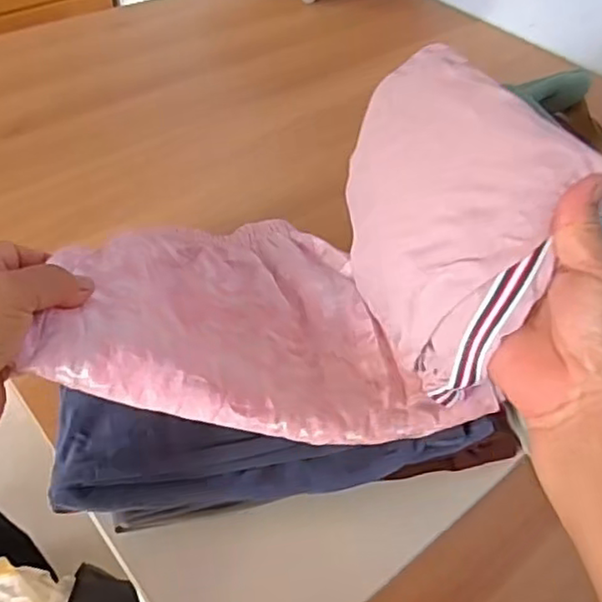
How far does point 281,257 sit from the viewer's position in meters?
0.493

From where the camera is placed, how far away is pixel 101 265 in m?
0.374

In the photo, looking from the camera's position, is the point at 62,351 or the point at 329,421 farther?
the point at 329,421

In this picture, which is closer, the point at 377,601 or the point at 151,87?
the point at 377,601

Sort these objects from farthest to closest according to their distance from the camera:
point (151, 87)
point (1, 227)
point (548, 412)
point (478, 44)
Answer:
point (478, 44), point (151, 87), point (1, 227), point (548, 412)

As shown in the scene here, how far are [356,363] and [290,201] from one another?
0.224 meters

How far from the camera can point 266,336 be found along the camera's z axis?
16.87 inches

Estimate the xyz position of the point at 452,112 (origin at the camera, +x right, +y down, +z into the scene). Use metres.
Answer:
(0.079, -0.099, 0.339)

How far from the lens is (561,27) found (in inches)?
35.22

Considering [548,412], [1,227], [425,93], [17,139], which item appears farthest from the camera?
[17,139]

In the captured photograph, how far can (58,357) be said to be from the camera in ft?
1.035

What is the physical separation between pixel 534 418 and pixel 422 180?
135mm

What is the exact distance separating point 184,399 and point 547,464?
0.592 feet

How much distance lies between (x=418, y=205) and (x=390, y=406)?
12.5 cm

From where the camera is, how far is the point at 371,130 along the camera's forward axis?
1.246ft

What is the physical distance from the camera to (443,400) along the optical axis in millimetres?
391

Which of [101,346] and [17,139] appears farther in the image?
[17,139]

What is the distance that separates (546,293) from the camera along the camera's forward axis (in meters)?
0.320

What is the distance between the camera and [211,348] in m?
0.384

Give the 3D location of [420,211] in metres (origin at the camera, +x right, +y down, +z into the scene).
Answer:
(0.064, -0.048, 0.350)

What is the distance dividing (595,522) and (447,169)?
0.183 metres

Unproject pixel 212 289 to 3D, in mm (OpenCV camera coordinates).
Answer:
(-61, -8, 445)

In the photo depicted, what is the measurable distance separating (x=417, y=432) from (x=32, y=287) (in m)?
0.229
